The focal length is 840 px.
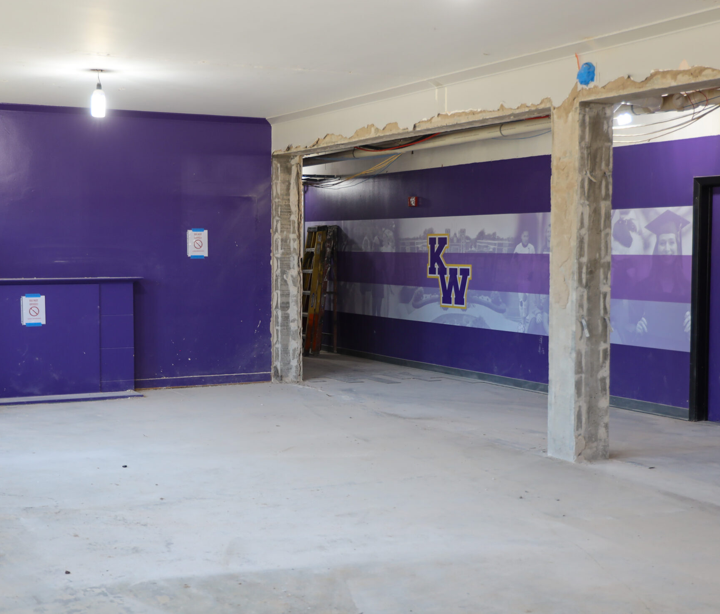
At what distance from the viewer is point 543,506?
14.9 feet

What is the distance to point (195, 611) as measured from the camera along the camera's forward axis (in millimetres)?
3153

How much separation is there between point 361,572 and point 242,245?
5635 mm

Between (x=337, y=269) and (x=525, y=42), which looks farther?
(x=337, y=269)

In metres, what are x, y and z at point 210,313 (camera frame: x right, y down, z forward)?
(-1.54, 0.07, 8.61)

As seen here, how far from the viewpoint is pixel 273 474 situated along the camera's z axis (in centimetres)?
513

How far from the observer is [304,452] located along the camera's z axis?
5721 mm

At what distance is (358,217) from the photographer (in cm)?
1100

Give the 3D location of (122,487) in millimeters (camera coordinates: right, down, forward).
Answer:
(-1374, 1047, 4822)

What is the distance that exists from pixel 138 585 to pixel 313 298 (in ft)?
26.3

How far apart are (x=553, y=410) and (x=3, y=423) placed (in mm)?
4218

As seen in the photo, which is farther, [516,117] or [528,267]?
[528,267]

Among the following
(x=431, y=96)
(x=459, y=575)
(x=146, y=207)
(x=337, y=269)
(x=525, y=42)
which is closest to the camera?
(x=459, y=575)

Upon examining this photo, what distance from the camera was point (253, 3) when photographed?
4.43 m

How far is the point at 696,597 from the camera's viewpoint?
3.37 metres

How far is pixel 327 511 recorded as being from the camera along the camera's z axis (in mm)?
4394

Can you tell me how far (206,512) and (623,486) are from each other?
2.42 meters

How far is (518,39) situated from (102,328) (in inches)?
186

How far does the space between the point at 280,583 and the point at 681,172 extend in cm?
512

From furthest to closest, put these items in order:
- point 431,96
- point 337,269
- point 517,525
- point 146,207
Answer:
1. point 337,269
2. point 146,207
3. point 431,96
4. point 517,525

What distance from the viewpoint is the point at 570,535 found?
4080 mm

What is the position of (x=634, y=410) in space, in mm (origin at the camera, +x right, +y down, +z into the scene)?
(2411, 906, 7427)

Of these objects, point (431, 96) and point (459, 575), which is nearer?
point (459, 575)
